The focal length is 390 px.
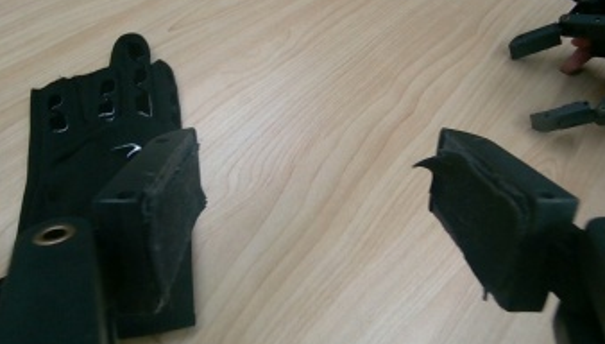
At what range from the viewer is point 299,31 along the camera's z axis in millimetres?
342

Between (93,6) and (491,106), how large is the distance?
35.2 cm

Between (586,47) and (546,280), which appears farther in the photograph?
(586,47)

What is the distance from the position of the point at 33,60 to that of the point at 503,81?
0.40 meters

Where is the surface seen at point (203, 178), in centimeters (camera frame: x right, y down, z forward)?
(-6.8, 0.4, 26.4)

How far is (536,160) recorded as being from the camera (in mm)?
325

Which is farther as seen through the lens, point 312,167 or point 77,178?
point 312,167

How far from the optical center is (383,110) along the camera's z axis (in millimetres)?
319

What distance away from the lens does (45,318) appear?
2.05 inches

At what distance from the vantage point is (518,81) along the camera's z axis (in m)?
0.37

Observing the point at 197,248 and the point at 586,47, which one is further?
the point at 586,47

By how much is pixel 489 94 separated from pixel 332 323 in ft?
0.81

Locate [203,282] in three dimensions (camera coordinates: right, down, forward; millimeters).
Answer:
(-60, 67, 235)

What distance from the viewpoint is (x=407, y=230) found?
10.73 inches

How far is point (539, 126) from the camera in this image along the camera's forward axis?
32.3 centimetres

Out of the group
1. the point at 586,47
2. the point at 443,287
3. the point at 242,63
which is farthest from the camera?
the point at 586,47

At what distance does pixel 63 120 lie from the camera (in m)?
0.25

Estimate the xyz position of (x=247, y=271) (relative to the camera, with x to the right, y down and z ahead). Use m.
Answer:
(-0.034, 0.062, 0.242)

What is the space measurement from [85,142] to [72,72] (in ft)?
0.23

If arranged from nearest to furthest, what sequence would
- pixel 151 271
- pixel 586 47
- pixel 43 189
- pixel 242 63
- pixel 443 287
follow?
pixel 151 271
pixel 43 189
pixel 443 287
pixel 242 63
pixel 586 47

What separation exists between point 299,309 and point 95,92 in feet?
0.66

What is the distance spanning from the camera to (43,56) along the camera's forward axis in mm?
284

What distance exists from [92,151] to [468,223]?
235 millimetres
